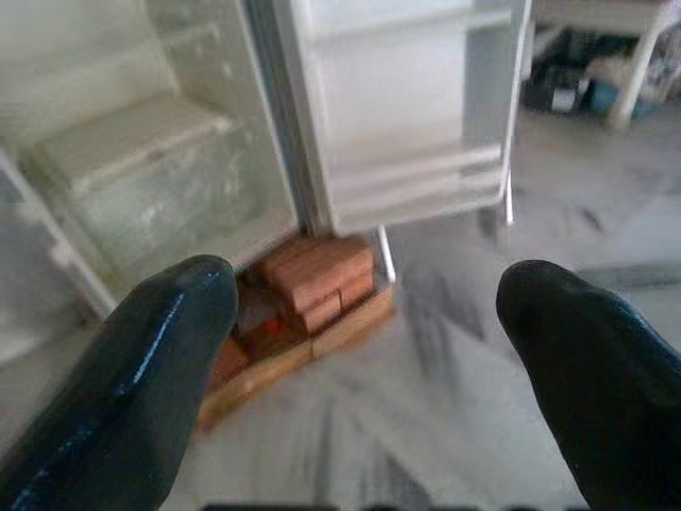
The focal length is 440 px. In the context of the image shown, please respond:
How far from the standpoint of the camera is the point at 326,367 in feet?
3.004

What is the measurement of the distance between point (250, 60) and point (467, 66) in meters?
0.363

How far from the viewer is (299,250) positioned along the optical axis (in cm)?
91.2

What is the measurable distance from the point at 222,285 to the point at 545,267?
0.071 meters

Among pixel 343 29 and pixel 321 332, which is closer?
pixel 343 29

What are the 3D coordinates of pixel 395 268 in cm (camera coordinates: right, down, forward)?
(12.8, 3.4, 109.5)

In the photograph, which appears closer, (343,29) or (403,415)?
(343,29)

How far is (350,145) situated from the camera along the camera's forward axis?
2.617 feet

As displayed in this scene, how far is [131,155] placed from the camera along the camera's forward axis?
0.725 metres

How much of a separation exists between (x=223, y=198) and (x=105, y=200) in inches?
8.73

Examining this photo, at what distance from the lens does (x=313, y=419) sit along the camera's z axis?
842mm

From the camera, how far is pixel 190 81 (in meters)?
0.868

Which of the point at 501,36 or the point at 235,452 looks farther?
the point at 235,452

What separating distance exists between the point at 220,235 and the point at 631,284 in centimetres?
91.2

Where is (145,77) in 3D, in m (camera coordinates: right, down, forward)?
(-0.411, -0.368, 0.891)

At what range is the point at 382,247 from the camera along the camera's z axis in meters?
1.024

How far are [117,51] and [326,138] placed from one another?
0.461 m

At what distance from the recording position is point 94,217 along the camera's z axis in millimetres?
720

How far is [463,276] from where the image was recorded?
1.055 m

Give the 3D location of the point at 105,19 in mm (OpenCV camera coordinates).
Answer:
(-453, -448, 818)

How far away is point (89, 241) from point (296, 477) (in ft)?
1.787
